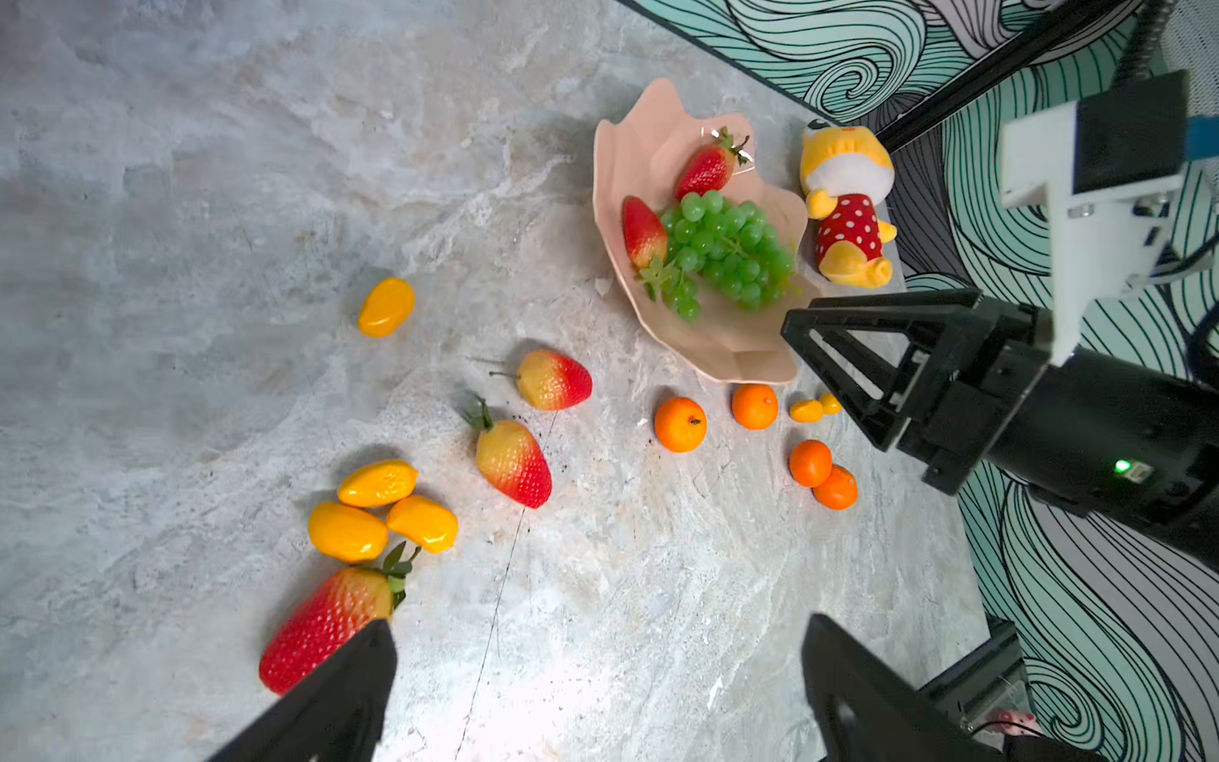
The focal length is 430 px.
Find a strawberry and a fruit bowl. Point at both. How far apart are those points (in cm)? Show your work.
Strawberry: pixel (645, 233), depth ~ 34.6 cm
Fruit bowl: pixel (734, 347), depth ~ 38.9 cm
Offset in the image plane ~ 11.8 cm
Depth offset = 38.9 - 34.6 = 4.3 cm
Straight-line distance = sqrt(offset in the image plane**2 + depth offset**2) = sqrt(11.8**2 + 4.3**2) = 12.6 cm
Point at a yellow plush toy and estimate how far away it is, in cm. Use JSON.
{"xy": [844, 160], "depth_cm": 49.6}
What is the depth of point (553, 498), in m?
0.300
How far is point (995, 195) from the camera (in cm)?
62.7
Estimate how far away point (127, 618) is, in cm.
18.9
